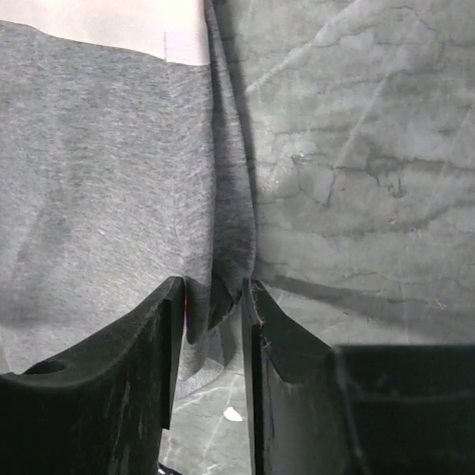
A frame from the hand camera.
Operator: In the left-right direction, how far is the wide cream waistband at pixel 143,23 from the fingers? [cm] A rough figure will do. Write numbers in words.
Robot: Left two centimetres
Operator: Under 5 centimetres from my fingertips to the grey fabric at pixel 96,159? Reply YES or NO.
Robot: NO
Operator: What distance separates the wide cream waistband at pixel 143,23 from the camera? [cm] A rough figure will do. Write numbers in words.
Robot: Thirteen centimetres
